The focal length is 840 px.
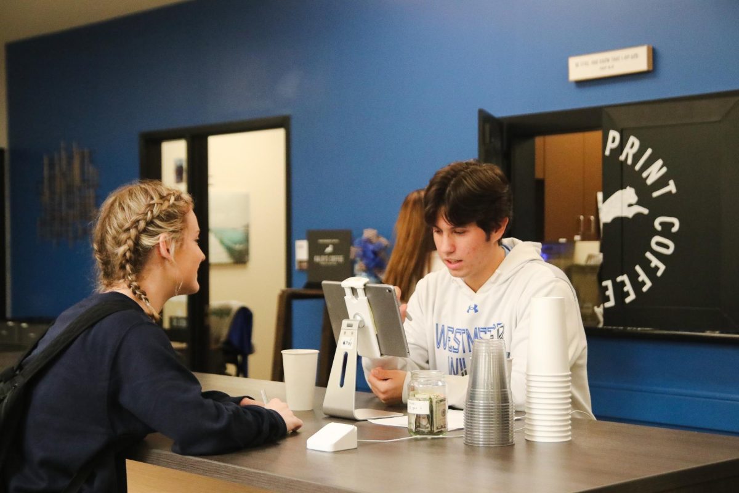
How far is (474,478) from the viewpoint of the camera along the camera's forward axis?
4.72ft

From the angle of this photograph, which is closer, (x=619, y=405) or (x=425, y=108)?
(x=619, y=405)

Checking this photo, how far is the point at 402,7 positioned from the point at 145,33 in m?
2.14

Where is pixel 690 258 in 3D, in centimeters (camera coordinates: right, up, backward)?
(133, -5, -347)

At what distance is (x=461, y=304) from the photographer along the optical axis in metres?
2.41

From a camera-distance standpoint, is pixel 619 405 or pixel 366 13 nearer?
pixel 619 405

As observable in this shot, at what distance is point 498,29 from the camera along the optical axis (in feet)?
13.5

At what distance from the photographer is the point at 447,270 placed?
97.9 inches

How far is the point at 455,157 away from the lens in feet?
14.0

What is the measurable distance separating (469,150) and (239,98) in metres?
1.75

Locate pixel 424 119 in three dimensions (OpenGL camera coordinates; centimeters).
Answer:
(29, 67, -441)

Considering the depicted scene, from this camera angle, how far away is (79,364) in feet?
5.45

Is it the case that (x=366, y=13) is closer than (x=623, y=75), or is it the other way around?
(x=623, y=75)

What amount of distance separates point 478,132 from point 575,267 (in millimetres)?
775

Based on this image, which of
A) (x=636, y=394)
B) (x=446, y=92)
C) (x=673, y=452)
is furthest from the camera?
(x=446, y=92)

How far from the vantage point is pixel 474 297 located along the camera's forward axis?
2389mm

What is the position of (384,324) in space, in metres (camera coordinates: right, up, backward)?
(0.04, -0.19, -2.03)

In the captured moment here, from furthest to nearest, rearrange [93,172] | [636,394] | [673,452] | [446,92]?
[93,172] → [446,92] → [636,394] → [673,452]

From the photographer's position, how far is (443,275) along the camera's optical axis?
8.35 feet

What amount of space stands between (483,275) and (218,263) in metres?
4.89

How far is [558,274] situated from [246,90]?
11.2 feet

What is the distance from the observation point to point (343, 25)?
4754 millimetres

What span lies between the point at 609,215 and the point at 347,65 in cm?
182
